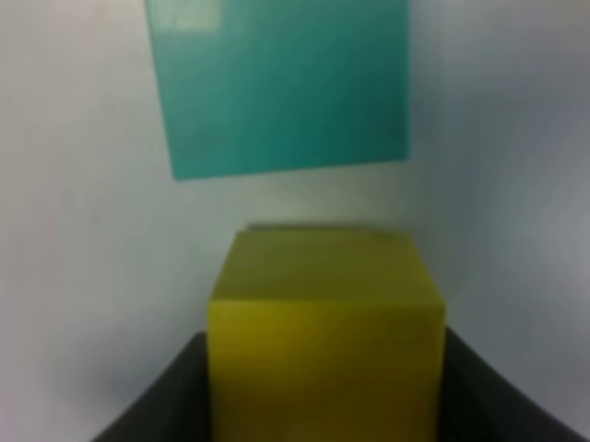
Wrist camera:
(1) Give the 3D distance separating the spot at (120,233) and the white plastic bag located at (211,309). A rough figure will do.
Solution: not found
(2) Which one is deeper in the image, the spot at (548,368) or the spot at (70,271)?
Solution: the spot at (70,271)
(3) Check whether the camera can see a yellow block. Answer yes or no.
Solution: yes
